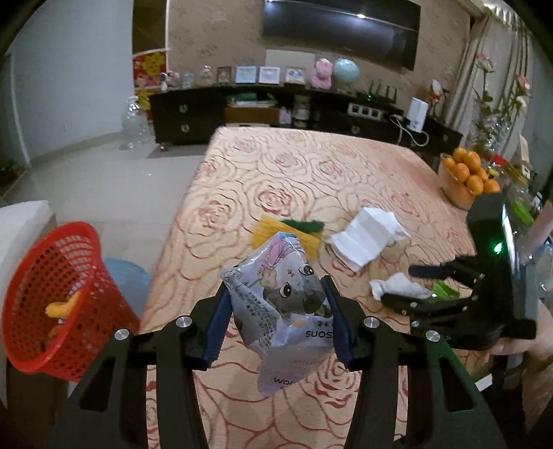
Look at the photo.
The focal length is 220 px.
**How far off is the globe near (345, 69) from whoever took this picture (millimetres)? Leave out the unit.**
1097

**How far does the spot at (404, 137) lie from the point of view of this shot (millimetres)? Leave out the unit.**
1242

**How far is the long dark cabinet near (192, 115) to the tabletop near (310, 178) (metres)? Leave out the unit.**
1.172

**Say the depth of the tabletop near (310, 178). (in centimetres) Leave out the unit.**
40.4

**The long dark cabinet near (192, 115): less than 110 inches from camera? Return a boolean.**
True

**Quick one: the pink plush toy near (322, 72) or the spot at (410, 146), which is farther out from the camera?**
spot at (410, 146)

